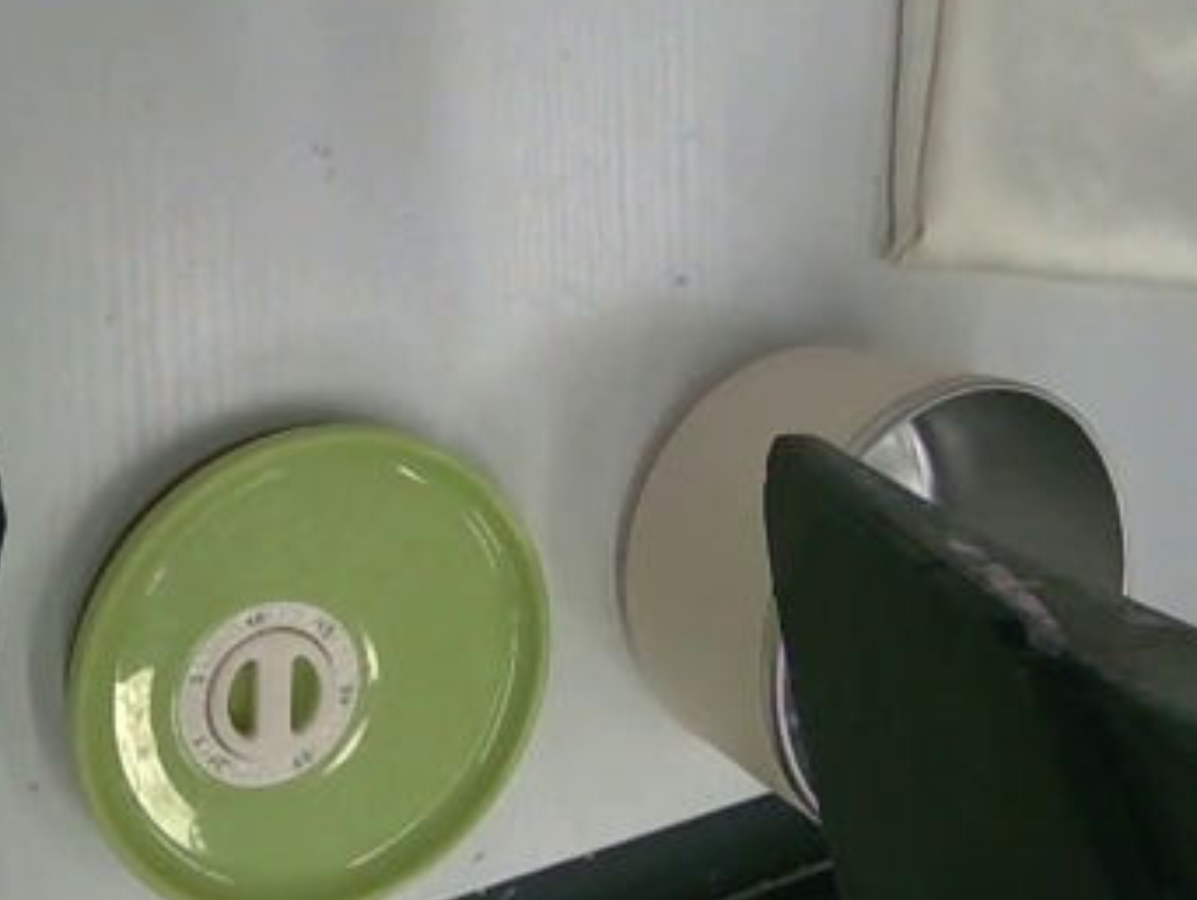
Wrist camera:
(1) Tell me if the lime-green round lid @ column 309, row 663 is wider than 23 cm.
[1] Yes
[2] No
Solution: 2
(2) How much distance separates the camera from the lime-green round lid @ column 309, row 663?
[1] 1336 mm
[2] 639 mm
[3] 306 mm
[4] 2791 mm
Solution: 3
